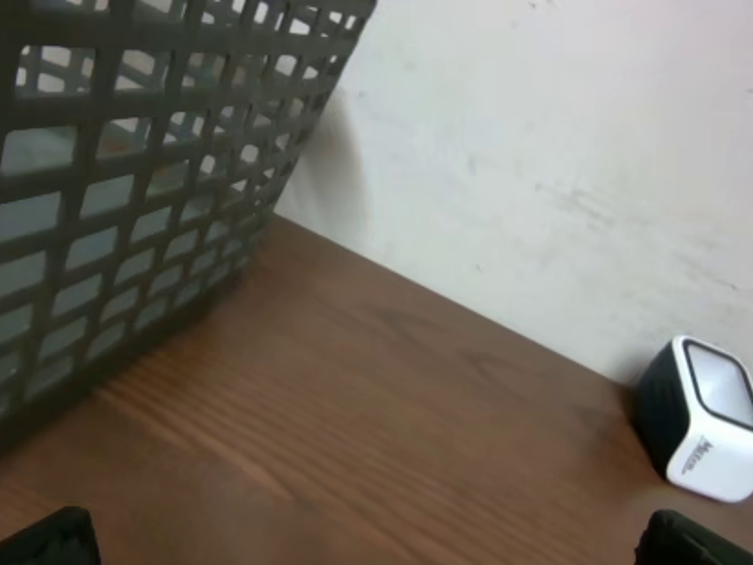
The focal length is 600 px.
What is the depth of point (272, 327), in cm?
45.5
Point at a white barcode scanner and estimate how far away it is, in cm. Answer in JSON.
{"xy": [702, 430], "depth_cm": 48.1}
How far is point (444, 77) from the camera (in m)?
0.55
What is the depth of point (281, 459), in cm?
34.6
